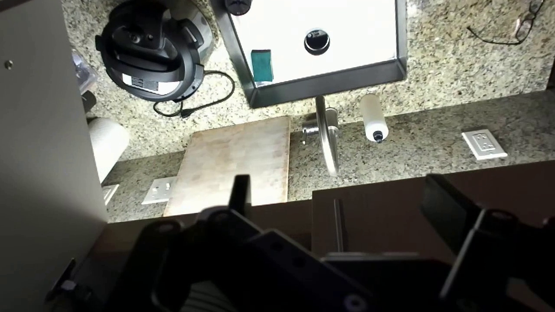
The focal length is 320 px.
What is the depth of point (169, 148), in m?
1.262
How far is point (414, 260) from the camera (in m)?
0.097
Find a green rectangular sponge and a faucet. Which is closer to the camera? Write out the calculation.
Green rectangular sponge: at (261, 55), depth ≈ 112.9 cm
Faucet: at (322, 126), depth ≈ 74.8 cm
Comparison: 74.8 < 112.9
Closer to the camera: faucet
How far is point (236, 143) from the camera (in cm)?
109.0
